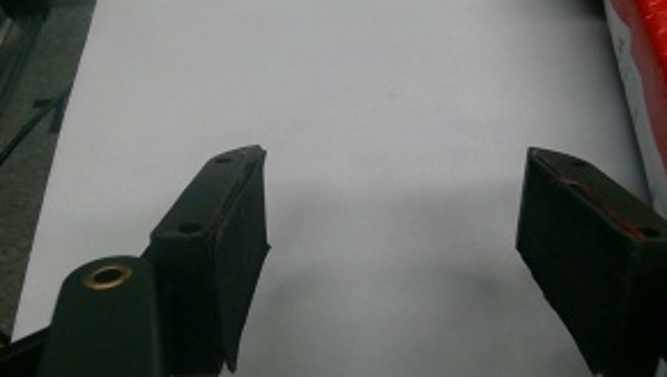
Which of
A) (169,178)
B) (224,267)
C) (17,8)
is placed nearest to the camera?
(224,267)

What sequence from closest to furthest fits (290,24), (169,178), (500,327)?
(500,327), (169,178), (290,24)

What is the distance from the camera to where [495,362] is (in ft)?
0.352

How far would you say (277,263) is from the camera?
12.3 cm

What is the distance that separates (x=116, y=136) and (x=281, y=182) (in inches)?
2.10

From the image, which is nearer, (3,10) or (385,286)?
(385,286)

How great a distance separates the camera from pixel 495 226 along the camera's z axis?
12.3 cm

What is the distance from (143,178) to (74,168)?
0.022 meters

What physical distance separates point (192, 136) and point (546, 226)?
10.0 cm

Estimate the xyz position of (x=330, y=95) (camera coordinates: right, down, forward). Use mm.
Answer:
(-1, -28, 150)

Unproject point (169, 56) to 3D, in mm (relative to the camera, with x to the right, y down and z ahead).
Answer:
(-54, -44, 164)

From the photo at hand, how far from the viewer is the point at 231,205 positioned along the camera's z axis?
0.255ft

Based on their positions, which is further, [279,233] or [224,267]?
[279,233]

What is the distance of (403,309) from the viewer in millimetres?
115

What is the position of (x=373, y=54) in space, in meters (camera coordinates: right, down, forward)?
(0.013, -0.043, 0.157)

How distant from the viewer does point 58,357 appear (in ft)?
0.176

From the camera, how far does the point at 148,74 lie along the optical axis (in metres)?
0.160

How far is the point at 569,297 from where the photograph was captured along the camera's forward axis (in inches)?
3.16

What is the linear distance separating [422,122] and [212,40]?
0.253 feet

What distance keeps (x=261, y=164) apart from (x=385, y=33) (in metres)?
0.088

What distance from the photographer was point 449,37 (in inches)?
6.24

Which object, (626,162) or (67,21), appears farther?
(67,21)
